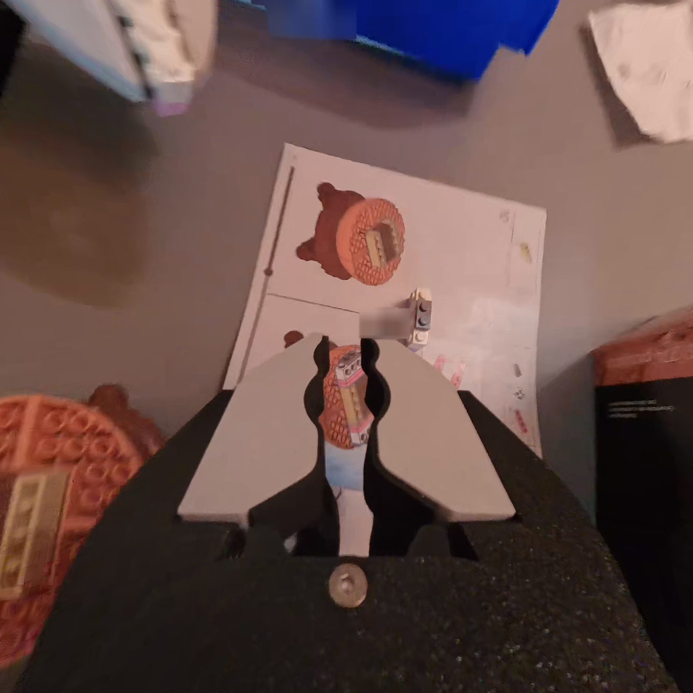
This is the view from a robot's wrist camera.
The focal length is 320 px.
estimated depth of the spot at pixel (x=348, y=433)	16.7 cm
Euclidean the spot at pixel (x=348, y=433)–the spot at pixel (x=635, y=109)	31.3 cm
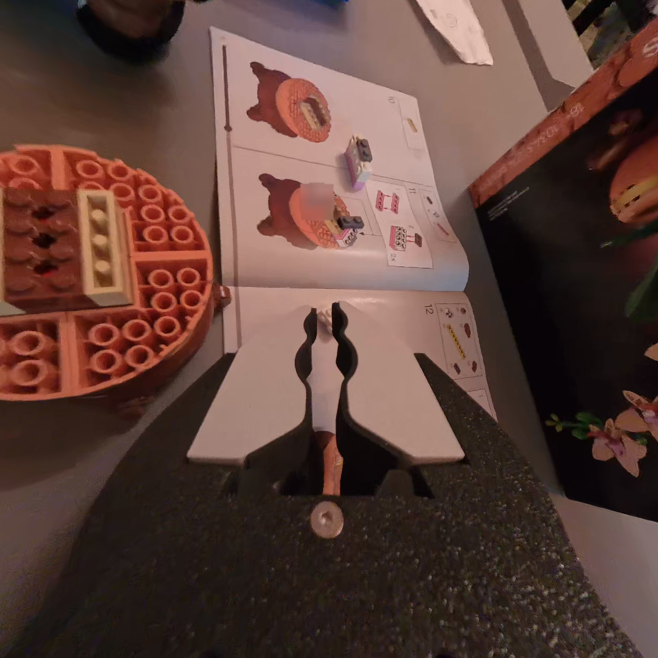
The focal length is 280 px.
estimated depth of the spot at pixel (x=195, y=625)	3.8 cm
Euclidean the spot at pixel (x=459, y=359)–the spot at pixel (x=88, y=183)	21.2 cm
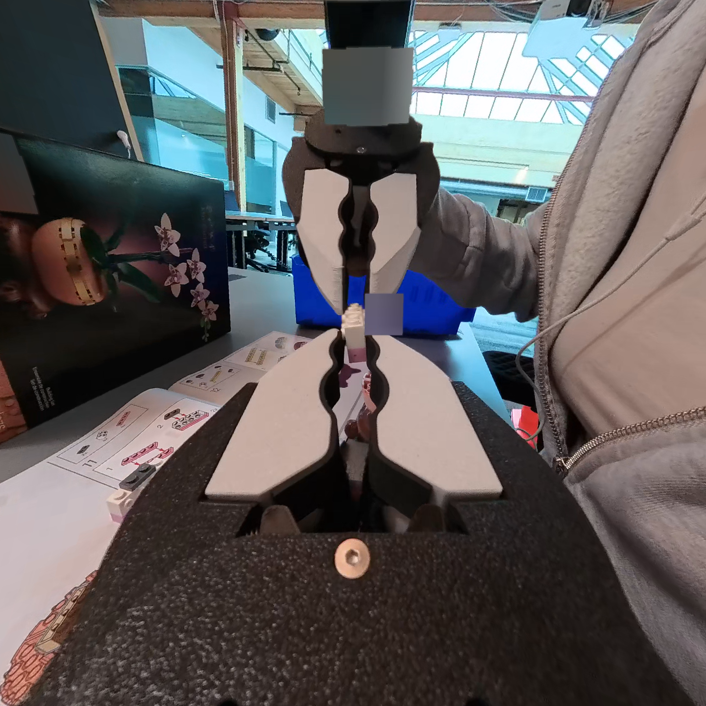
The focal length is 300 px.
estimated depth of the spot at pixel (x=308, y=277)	43.5 cm
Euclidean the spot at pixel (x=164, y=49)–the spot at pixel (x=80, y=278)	586.1 cm
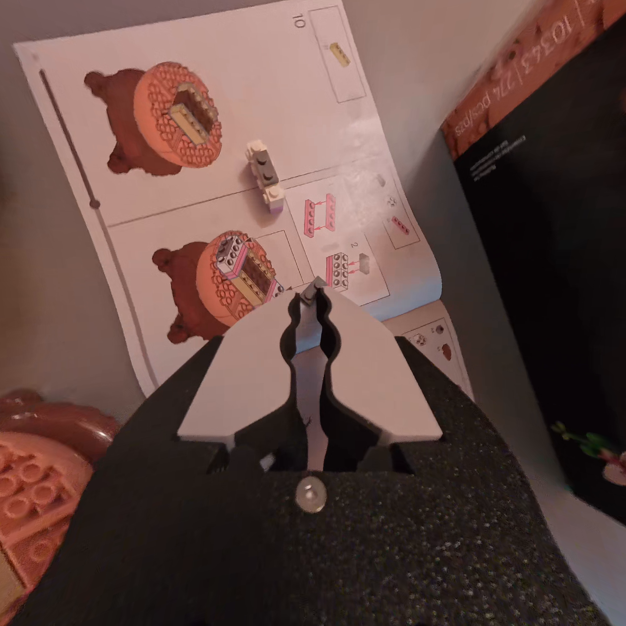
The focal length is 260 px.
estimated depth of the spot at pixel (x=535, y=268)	14.5 cm
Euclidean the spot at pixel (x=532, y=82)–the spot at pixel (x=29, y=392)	26.9 cm
